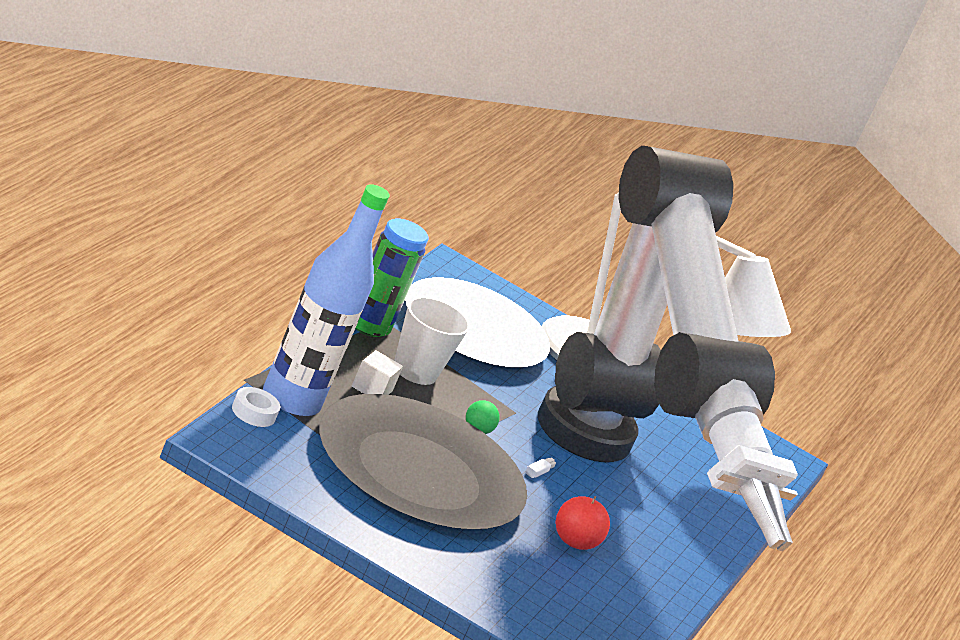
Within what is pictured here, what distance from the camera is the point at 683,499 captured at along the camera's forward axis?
145.34 inches

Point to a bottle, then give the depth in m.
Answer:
(327, 313), 3.442 m

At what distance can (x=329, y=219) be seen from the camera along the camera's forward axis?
19.961 feet

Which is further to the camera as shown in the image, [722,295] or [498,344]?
[498,344]

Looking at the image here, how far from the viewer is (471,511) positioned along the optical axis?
11.341ft

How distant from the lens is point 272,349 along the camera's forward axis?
5534 mm

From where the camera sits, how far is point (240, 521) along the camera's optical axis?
4.993m

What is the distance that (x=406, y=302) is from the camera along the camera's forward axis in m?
3.813

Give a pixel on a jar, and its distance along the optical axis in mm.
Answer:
[392,275], 3695 mm

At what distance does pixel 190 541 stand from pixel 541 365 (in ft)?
3.998

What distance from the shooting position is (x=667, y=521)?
3.629 m

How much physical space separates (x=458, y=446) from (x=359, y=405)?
5.26 inches

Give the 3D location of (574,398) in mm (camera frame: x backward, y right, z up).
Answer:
(-3663, 120, -99)

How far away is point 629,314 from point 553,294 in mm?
2550

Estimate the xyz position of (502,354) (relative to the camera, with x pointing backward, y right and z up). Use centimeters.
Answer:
(-383.0, 3.0, -4.6)

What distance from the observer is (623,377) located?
3649 mm

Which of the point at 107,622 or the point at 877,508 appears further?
the point at 877,508

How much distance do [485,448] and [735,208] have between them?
343.2cm

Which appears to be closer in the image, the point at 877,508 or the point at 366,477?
the point at 366,477
